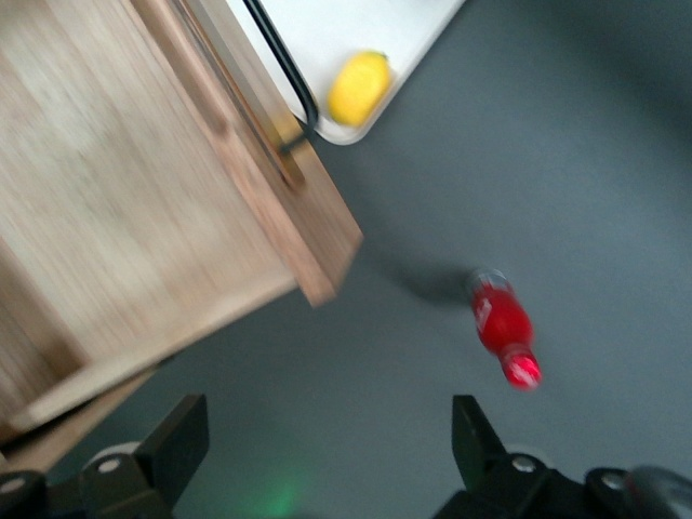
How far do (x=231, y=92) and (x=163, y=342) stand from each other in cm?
17.6

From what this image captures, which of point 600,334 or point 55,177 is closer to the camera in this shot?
point 55,177

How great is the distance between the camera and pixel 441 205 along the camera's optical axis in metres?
0.493

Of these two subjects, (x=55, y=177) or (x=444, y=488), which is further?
(x=444, y=488)

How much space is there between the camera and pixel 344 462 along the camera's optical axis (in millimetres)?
628

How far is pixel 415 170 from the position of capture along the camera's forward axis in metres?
0.485

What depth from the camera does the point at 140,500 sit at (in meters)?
0.081

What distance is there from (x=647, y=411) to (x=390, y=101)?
510 mm

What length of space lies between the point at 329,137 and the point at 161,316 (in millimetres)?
275

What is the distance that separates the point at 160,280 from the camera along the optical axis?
0.306 meters

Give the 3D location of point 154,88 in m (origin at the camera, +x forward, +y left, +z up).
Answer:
(0.260, 0.124, 0.108)

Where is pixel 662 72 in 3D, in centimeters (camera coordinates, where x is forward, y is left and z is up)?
(42.1, -31.7, 19.1)

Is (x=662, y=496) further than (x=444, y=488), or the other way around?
(x=444, y=488)

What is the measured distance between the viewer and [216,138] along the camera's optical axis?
0.573 ft

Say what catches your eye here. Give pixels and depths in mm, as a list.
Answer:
- yellow lemon [358, 87]: 421 mm
- red bottle [504, 323]: 396 mm

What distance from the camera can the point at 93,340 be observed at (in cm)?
33.5

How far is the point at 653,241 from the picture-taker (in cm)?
47.1

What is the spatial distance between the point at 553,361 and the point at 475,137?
0.988 ft
